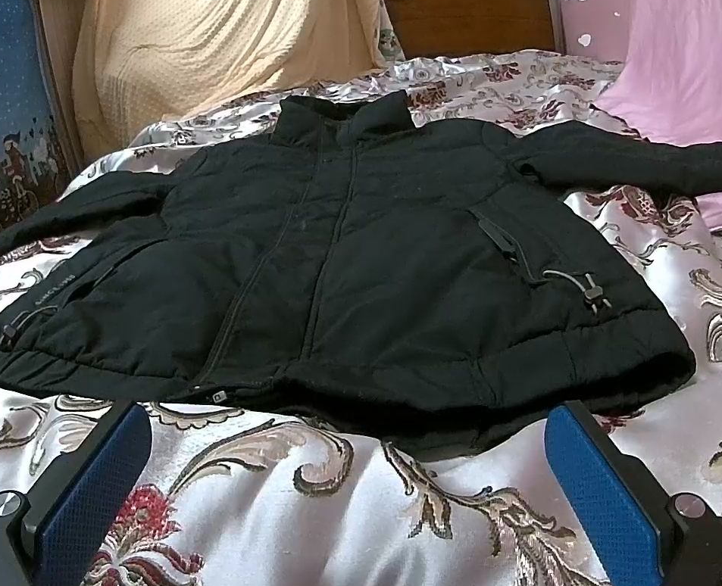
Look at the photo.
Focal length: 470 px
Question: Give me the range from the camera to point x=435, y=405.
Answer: around 8.3in

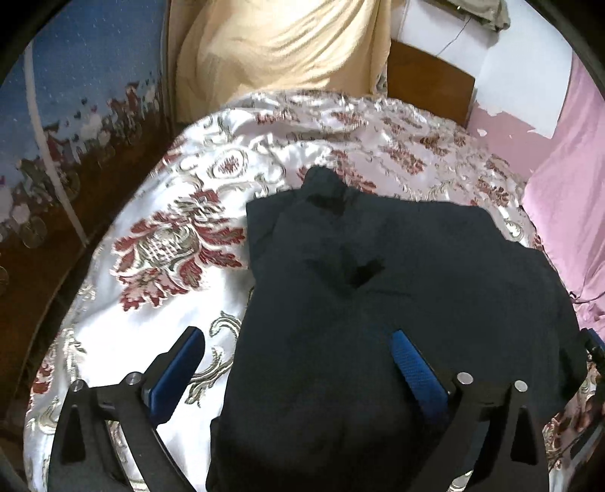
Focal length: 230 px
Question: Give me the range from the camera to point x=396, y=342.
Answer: around 4.4in

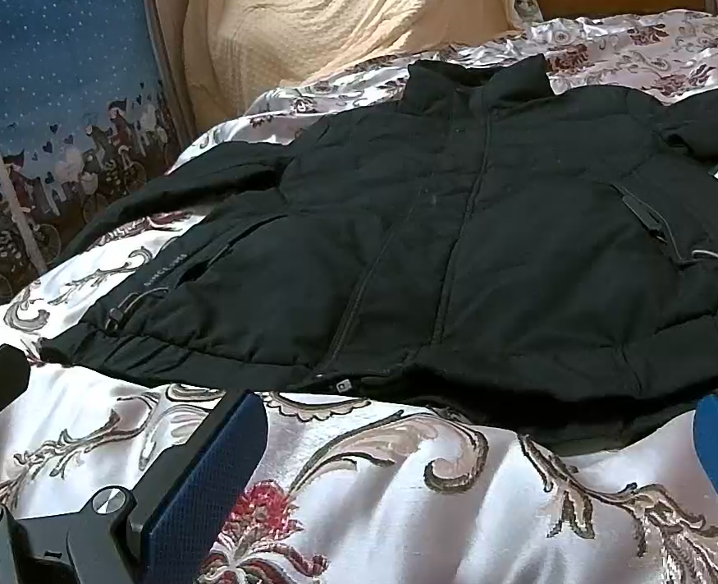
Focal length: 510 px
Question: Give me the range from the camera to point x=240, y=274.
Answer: around 14.4in

